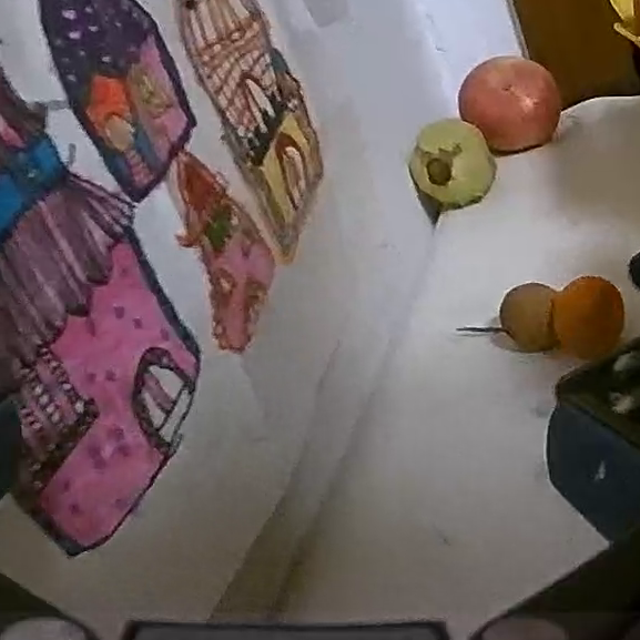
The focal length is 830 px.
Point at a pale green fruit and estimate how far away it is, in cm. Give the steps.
Position in the image: (453, 165)
Edge pixels: (431, 125), (471, 204)
Apparent size = √((471 − 431)² + (204 − 125)²) = 89 px
Actual size ≈ 5.2 cm
Distance from the camera = focal length × actual size ÷ apparent size = 830 × 5.2 ÷ 89 = 48.5 cm
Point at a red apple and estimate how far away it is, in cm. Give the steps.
Position in the image: (508, 100)
Edge pixels: (498, 56), (521, 150)
Apparent size = √((521 − 498)² + (150 − 56)²) = 97 px
Actual size ≈ 6.4 cm
Distance from the camera = focal length × actual size ÷ apparent size = 830 × 6.4 ÷ 97 = 54.8 cm
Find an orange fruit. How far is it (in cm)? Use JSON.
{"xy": [588, 311], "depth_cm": 29.6}
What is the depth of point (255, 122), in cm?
29.6
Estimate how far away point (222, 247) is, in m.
0.244
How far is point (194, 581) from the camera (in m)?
0.197
